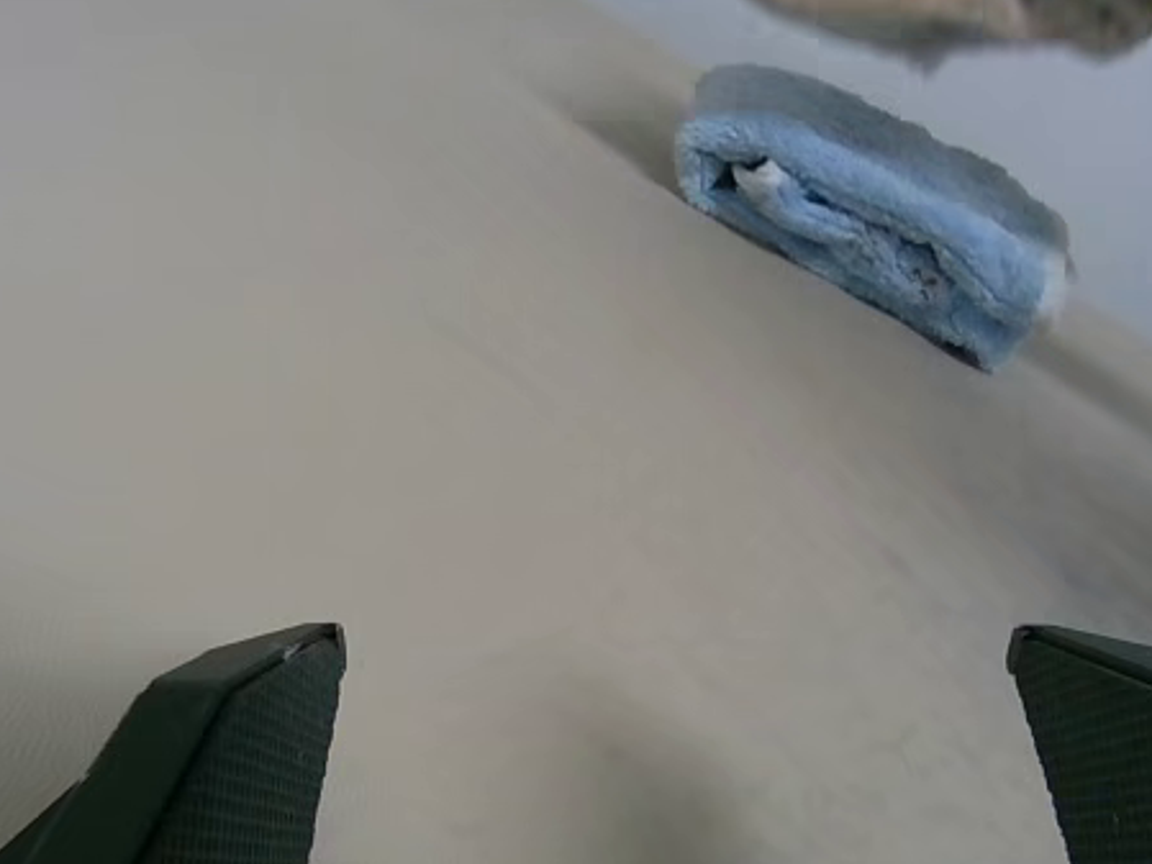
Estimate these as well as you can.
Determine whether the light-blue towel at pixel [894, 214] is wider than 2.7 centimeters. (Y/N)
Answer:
Y
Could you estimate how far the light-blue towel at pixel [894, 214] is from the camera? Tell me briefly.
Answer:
37.1 centimeters, roughly.
